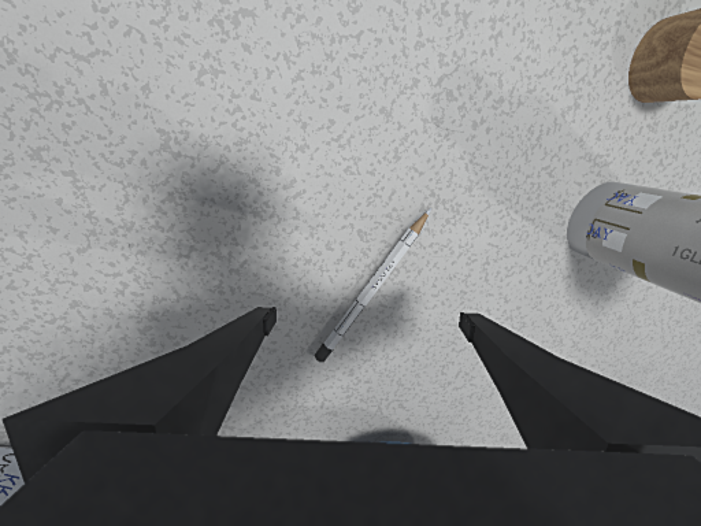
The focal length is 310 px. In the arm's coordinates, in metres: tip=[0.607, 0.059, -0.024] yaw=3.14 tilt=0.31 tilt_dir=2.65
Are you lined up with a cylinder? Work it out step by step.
Cylinder: at (668, 60)
Where the gripper would land: (341, 267)
Error right in the image ≈ 0.174 m
Error up in the image ≈ 0.111 m
Image right, in the arm's axes = (cos(yaw), sin(yaw)) = (cos(3.14), sin(3.14)) = (-1.000, 0.002)
Image up, in the arm's axes = (-sin(yaw), cos(yaw)) = (-0.002, -1.000)
Move = error right · image right + error up · image up = 0.174 · (-1.000, 0.002) + 0.111 · (-0.002, -1.000) = (-0.174, -0.111) m
Target = tip + move = (0.607, 0.059) + (-0.174, -0.111) = (0.433, -0.052) m
Length of the move = √((-0.174)² + (-0.111)²) = 0.206 m
Lined up (within 0.02 m)? 0.206 ≥ 0.02, so no
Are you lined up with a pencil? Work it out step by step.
Pencil: at (371, 288)
Where the gripper would land: (341, 267)
Error right in the image ≈ 0.018 m
Error up in the image ≈ -0.013 m
Image right, in the arm's axes = (cos(yaw), sin(yaw)) = (cos(3.14), sin(3.14)) = (-1.000, 0.002)
Image up, in the arm's axes = (-sin(yaw), cos(yaw)) = (-0.002, -1.000)
Move = error right · image right + error up · image up = 0.018 · (-1.000, 0.002) + (-0.013) · (-0.002, -1.000) = (-0.018, 0.013) m
Target = tip + move = (0.607, 0.059) + (-0.018, 0.013) = (0.589, 0.072) m
Length of the move = √((-0.018)² + 0.013²) = 0.022 m
Lined up (within 0.02 m)? 0.022 ≥ 0.02, so no
